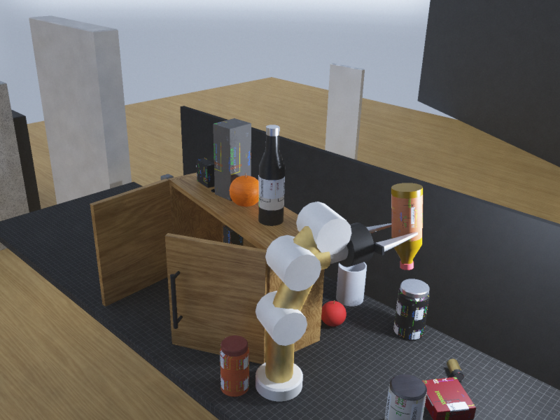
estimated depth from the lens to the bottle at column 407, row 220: 1.24m
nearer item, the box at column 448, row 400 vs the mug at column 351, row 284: the box
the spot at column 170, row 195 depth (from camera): 1.62m
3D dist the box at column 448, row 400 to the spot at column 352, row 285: 0.42m
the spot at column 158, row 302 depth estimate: 1.59m
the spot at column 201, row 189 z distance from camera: 1.54m
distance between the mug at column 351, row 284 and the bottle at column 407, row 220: 0.38m
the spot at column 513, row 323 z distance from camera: 1.64m
